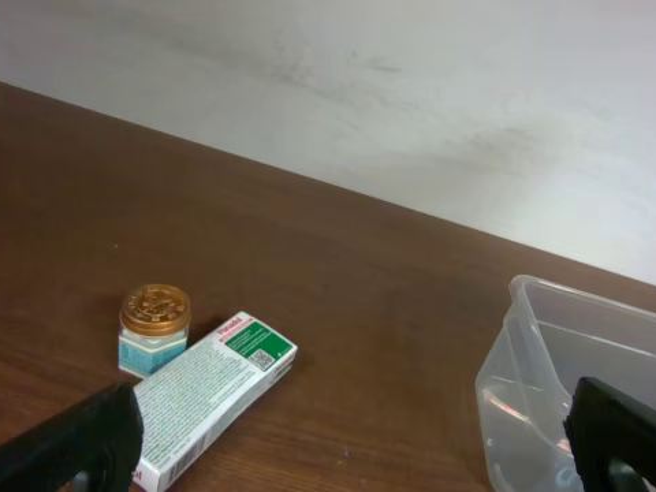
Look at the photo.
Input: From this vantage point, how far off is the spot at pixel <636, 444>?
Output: Around 7.0 cm.
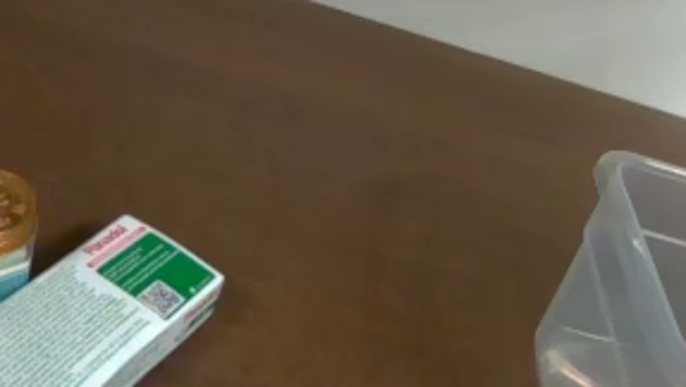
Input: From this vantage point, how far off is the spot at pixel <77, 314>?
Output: Around 27.3 cm.
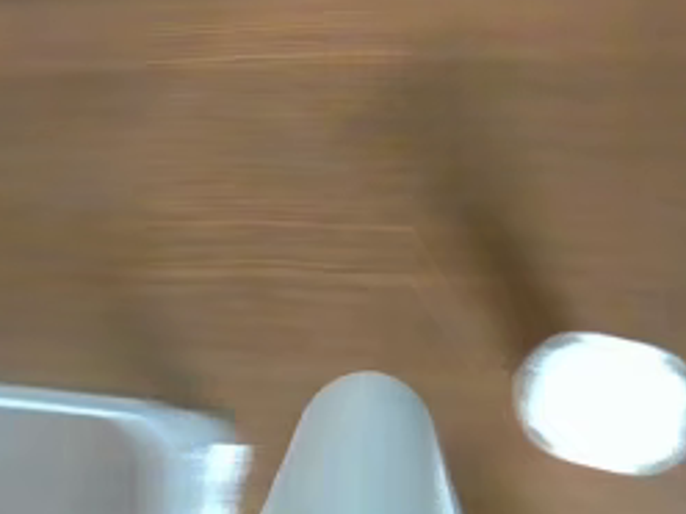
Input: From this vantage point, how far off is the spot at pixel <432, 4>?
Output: Around 39.5 cm.
